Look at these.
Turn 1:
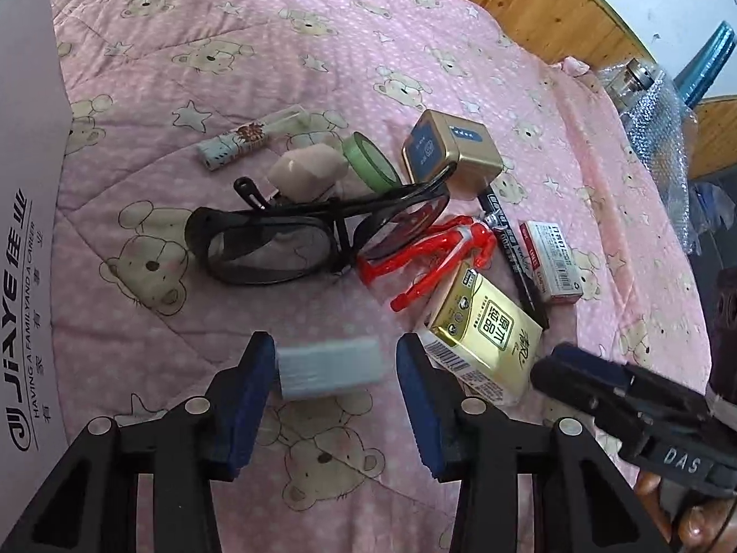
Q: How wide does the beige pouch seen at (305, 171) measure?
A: The beige pouch seen at (305, 171) measures 0.030 m across.
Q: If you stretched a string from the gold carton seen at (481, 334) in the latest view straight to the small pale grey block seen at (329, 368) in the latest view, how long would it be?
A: The vector from the gold carton seen at (481, 334) in the latest view to the small pale grey block seen at (329, 368) in the latest view has a length of 0.085 m.
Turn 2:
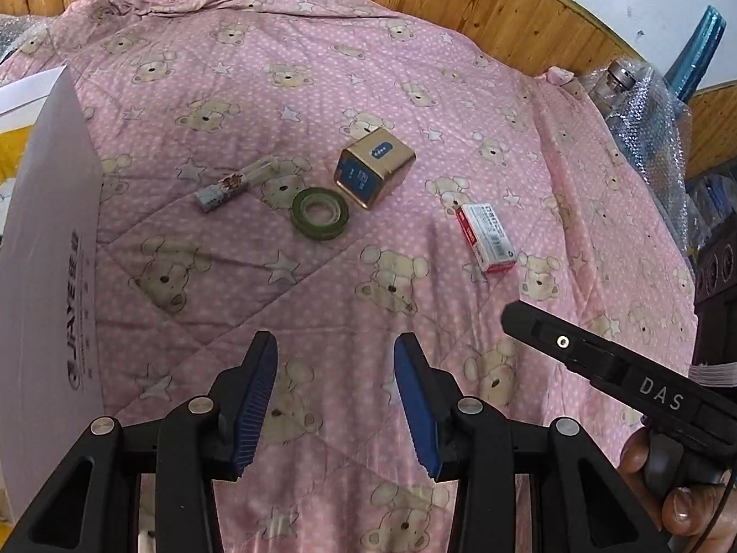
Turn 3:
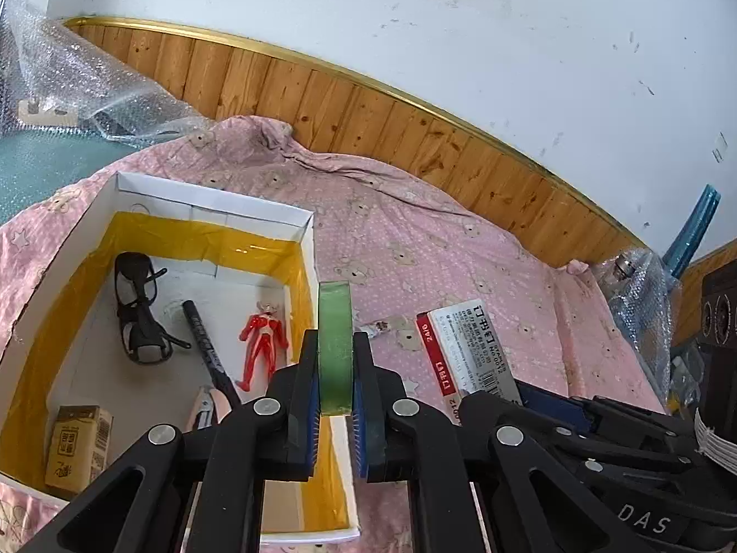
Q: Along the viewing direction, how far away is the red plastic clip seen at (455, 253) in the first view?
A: The depth of the red plastic clip seen at (455, 253) in the first view is 0.192 m.
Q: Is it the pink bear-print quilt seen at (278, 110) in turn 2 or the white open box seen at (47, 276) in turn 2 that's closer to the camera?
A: In the comparison between the pink bear-print quilt seen at (278, 110) in turn 2 and the white open box seen at (47, 276) in turn 2, the closer to the camera is the white open box.
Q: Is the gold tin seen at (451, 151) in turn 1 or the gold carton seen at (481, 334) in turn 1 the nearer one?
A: The nearer to the camera, of the gold tin seen at (451, 151) in turn 1 and the gold carton seen at (481, 334) in turn 1, is the gold carton.
